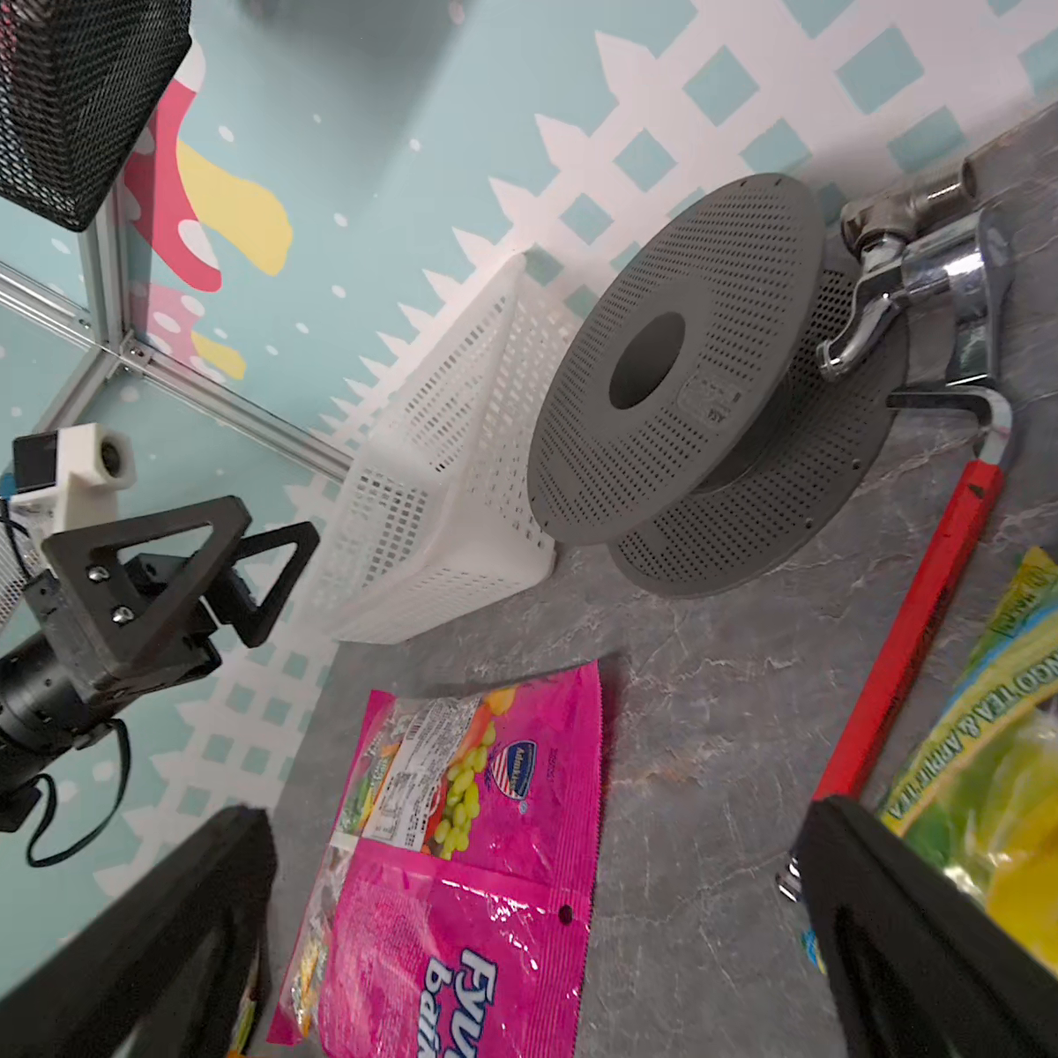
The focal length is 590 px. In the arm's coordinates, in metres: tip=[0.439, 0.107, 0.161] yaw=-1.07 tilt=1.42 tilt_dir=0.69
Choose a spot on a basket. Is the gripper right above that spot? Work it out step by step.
Basket: at (450, 556)
Where the gripper would land: (992, 1017)
Error right in the image ≈ -0.170 m
Error up in the image ≈ 0.240 m
Image right, in the arm's axes = (cos(yaw), sin(yaw)) = (cos(-1.07), sin(-1.07)) = (0.480, -0.877)
Image up, in the arm's axes = (-sin(yaw), cos(yaw)) = (0.877, 0.480)
Move = error right × image right + error up × image up = -0.170 × (0.480, -0.877) + 0.240 × (0.877, 0.480) = (0.129, 0.264) m
Goal = tip + move = (0.439, 0.107) + (0.129, 0.264) = (0.568, 0.371) m
Distance to move = √(0.129² + 0.264²) = 0.294 m
Lined up (within 0.02 m)? 0.294 ≥ 0.02, so no
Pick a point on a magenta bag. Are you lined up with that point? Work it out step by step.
Magenta bag: at (444, 927)
Where the gripper would land: (992, 1017)
Error right in the image ≈ -0.227 m
Error up in the image ≈ 0.065 m
Image right, in the arm's axes = (cos(yaw), sin(yaw)) = (cos(-1.07), sin(-1.07)) = (0.480, -0.877)
Image up, in the arm's axes = (-sin(yaw), cos(yaw)) = (0.877, 0.480)
Move = error right × image right + error up × image up = -0.227 × (0.480, -0.877) + 0.065 × (0.877, 0.480) = (-0.052, 0.230) m
Goal = tip + move = (0.439, 0.107) + (-0.052, 0.230) = (0.387, 0.337) m
Distance to move = √((-0.052)² + 0.230²) = 0.236 m
Lined up (within 0.02 m)? 0.236 ≥ 0.02, so no
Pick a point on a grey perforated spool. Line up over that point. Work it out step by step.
Grey perforated spool: at (632, 358)
Where the gripper would land: (992, 1017)
Error right in the image ≈ -0.011 m
Error up in the image ≈ 0.276 m
Image right, in the arm's axes = (cos(yaw), sin(yaw)) = (cos(-1.07), sin(-1.07)) = (0.480, -0.877)
Image up, in the arm's axes = (-sin(yaw), cos(yaw)) = (0.877, 0.480)
Move = error right × image right + error up × image up = -0.011 × (0.480, -0.877) + 0.276 × (0.877, 0.480) = (0.237, 0.142) m
Goal = tip + move = (0.439, 0.107) + (0.237, 0.142) = (0.676, 0.249) m
Distance to move = √(0.237² + 0.142²) = 0.276 m
Lined up before the move (within 0.02 m)? 0.276 ≥ 0.02, so no
